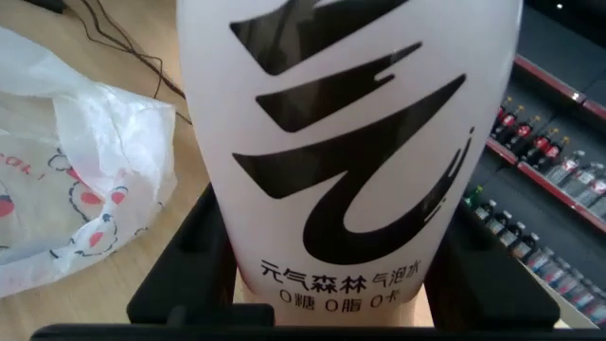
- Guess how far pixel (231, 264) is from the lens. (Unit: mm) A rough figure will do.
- 89 millimetres.
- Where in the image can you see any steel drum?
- No steel drum in this image.
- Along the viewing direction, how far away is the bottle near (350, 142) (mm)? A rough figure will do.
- 55 millimetres.
